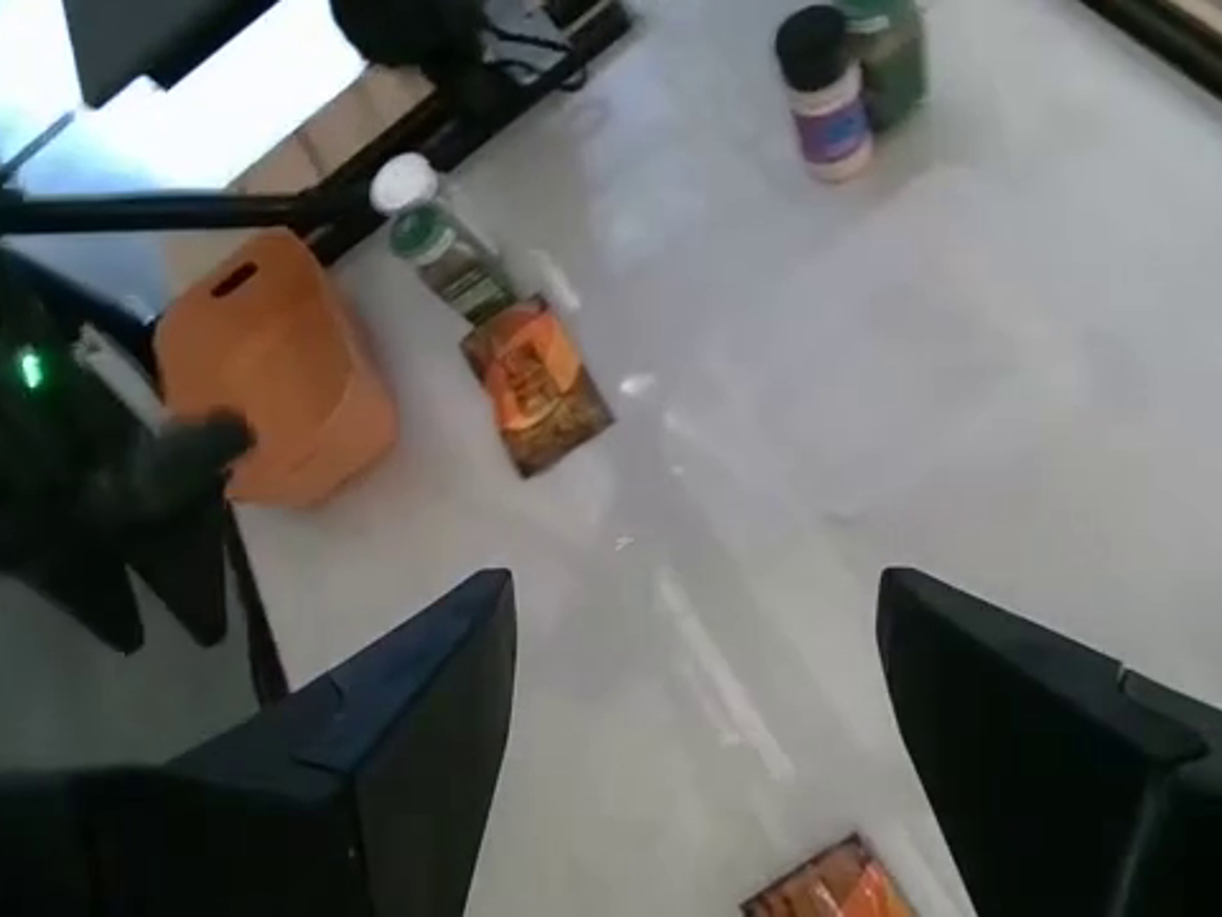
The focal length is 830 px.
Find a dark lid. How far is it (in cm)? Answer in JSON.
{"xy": [808, 47], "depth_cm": 48.2}
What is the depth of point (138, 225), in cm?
61.9
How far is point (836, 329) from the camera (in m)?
0.538
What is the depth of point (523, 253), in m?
0.658
